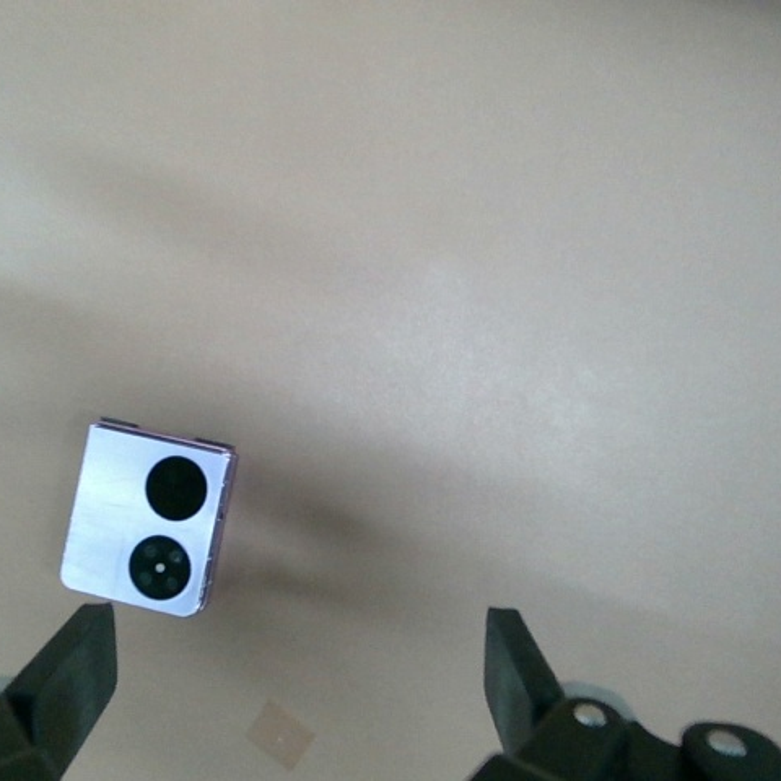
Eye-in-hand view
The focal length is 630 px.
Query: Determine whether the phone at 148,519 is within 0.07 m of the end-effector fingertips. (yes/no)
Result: no
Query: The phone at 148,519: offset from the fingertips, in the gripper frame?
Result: 0.087 m to the left; 0.021 m down; 0.148 m forward
